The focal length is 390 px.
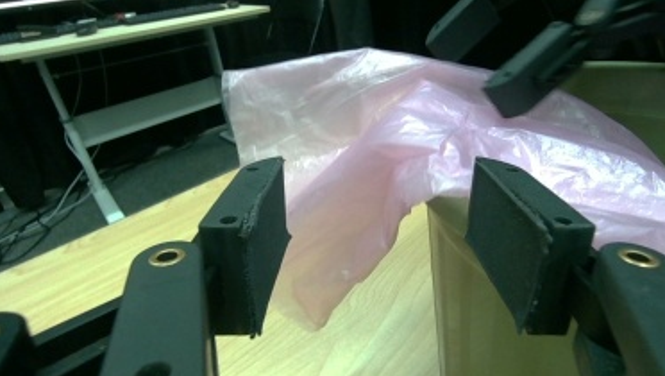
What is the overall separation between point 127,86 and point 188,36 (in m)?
0.394

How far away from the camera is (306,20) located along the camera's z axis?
86.64 inches

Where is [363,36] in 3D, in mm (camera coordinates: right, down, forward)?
(125, -596, 1516)

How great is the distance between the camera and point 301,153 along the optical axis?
21.8 centimetres

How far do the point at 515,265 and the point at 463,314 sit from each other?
10.6 cm

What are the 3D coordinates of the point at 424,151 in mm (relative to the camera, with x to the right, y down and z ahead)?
(40, -16, 165)

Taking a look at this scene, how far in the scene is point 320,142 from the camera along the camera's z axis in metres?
0.216

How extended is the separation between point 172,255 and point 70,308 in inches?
15.56

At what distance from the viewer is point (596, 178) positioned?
0.490 feet

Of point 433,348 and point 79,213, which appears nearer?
point 433,348

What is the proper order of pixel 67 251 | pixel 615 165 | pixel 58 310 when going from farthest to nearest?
pixel 67 251 > pixel 58 310 > pixel 615 165

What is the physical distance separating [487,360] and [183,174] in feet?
6.668

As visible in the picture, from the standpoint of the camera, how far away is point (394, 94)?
0.675 ft

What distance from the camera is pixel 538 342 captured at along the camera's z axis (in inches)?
5.28

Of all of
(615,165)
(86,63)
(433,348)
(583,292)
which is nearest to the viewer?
(583,292)

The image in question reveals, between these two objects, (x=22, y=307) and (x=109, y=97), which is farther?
(x=109, y=97)

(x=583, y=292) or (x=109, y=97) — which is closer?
(x=583, y=292)

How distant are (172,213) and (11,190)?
1.787m

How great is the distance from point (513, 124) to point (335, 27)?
1.508 meters

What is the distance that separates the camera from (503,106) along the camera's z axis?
16.9 cm

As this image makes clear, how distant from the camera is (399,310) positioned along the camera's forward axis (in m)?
0.339

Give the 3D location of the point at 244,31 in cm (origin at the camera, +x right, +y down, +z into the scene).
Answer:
(-49.4, -88.1, 218.8)

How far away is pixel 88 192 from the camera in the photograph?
1929mm
